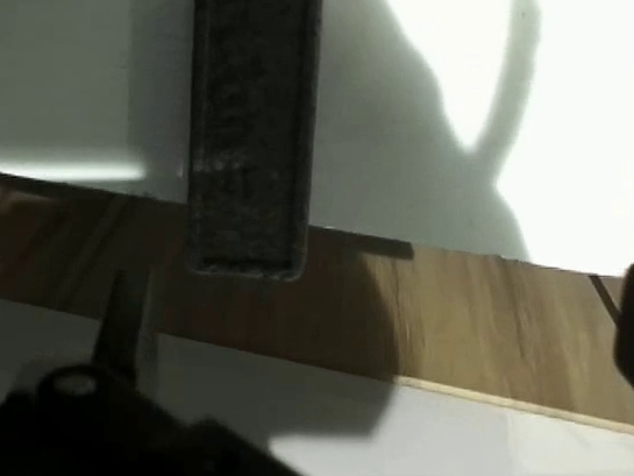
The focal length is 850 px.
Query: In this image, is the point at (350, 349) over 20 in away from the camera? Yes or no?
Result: Yes
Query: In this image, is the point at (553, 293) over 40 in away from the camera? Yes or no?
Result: No
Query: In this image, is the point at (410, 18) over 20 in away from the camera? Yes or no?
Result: No
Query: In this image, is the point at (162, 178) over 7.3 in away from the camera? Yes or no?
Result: Yes
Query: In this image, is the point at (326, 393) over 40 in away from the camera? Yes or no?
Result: No
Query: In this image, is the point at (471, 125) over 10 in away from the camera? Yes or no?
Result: Yes
